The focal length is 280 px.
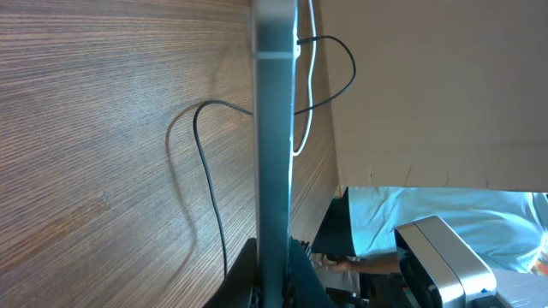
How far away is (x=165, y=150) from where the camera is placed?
0.985 ft

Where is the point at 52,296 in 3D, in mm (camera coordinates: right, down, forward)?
(-166, 106, 205)

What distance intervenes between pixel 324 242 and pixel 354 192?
0.215 m

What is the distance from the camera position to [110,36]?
245 millimetres

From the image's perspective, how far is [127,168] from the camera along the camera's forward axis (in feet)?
0.852

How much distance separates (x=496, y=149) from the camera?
0.771m

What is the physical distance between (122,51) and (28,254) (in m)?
0.179

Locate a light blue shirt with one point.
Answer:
[394,210]

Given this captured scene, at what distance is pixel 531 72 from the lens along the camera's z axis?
67.9 centimetres

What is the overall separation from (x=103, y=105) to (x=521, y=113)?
92.9cm

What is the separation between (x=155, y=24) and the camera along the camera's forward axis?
28.7 centimetres

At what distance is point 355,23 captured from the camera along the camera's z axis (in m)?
0.785

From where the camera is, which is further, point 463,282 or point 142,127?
point 142,127

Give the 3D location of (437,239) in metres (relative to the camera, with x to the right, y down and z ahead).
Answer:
(0.077, 0.040, 0.130)

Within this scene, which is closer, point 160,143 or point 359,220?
point 160,143

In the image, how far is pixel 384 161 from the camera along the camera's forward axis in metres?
0.907

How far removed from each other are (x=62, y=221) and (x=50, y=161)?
0.047 meters

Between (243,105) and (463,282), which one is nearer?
(463,282)
